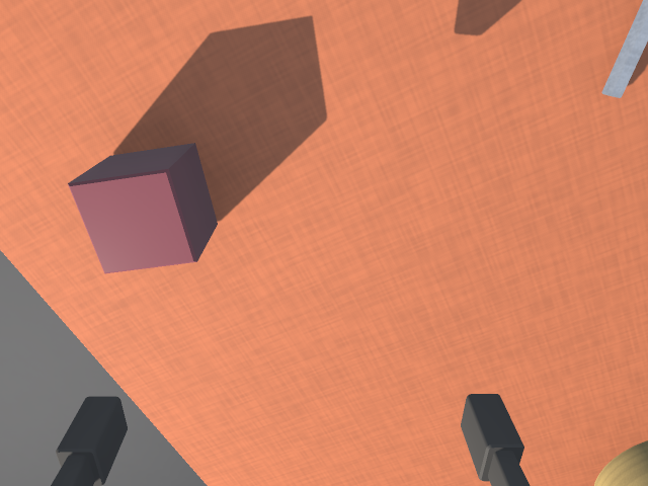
What's the length of the vector from the block located at (146,208) to the surface at (59,142)?
(1) 2 inches
(2) 4 inches
(1)
Give me the range from the camera to the block located at (146,208).
(1) 9 inches
(2) 6 inches
(3) 2 inches
(4) 3 inches
(2)
the depth at the surface at (549,459)?
(1) 9 inches
(2) 17 inches
(3) 33 inches
(4) 5 inches
(1)
Depth order question: does the surface at (151,409) come after the surface at (59,142) going away from the camera?
(1) Yes
(2) No
(1)
the camera and the surface at (383,106) more than 11 inches apart?
(1) Yes
(2) No
(2)
If I'm looking through this camera, how far away is the surface at (253,300)?
(1) 5 inches
(2) 8 inches
(3) 11 inches
(2)
